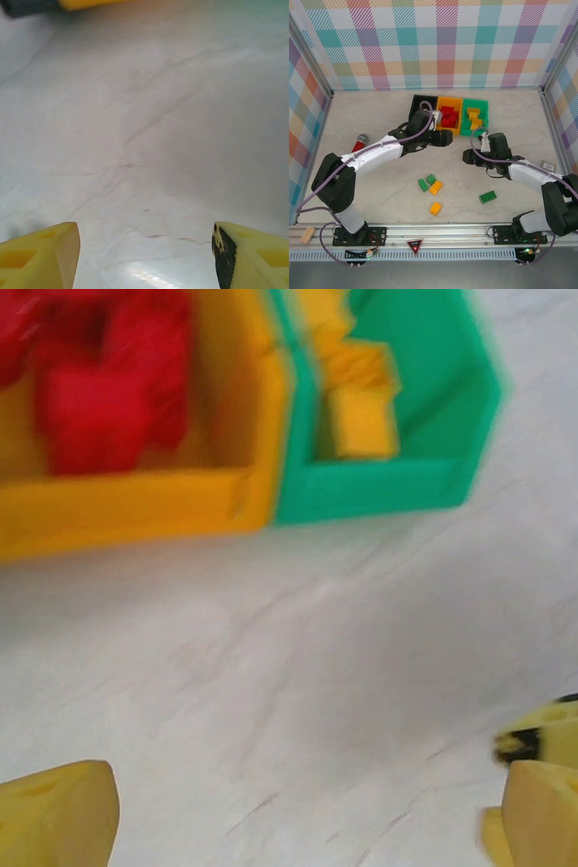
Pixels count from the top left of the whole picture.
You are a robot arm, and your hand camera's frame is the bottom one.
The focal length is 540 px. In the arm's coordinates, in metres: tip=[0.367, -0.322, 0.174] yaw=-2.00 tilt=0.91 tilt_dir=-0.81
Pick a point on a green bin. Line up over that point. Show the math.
Green bin: pixel (382, 490)
Going straight down, the gripper lands at: (154, 793)
Offset right in the picture ≈ 0.090 m
Offset up in the picture ≈ 0.140 m
Picture right, in the arm's axes = (cos(yaw), sin(yaw)) = (cos(-2.00), sin(-2.00)) = (-0.416, -0.909)
Picture up, in the arm's axes = (-sin(yaw), cos(yaw)) = (0.909, -0.416)
Move = offset right × picture right + offset up × picture up = 0.090 × (-0.416, -0.909) + 0.140 × (0.909, -0.416) = (0.090, -0.140) m
Target = tip + move = (0.367, -0.322) + (0.090, -0.140) = (0.457, -0.462) m
Distance to move = √(0.090² + (-0.140)²) = 0.166 m
Lined up before the move (within 0.02 m)? 0.166 ≥ 0.02, so no
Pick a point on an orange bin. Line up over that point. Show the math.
Orange bin: pixel (82, 512)
Going straight down, the gripper lands at: (154, 793)
Offset right in the picture ≈ -0.044 m
Offset up in the picture ≈ 0.099 m
Picture right, in the arm's axes = (cos(yaw), sin(yaw)) = (cos(-2.00), sin(-2.00)) = (-0.416, -0.909)
Picture up, in the arm's axes = (-sin(yaw), cos(yaw)) = (0.909, -0.416)
Move = offset right × picture right + offset up × picture up = -0.044 × (-0.416, -0.909) + 0.099 × (0.909, -0.416) = (0.108, -0.001) m
Target = tip + move = (0.367, -0.322) + (0.108, -0.001) = (0.475, -0.323) m
Distance to move = √(0.108² + (-0.001)²) = 0.108 m
Lined up before the move (within 0.02 m)? 0.108 ≥ 0.02, so no
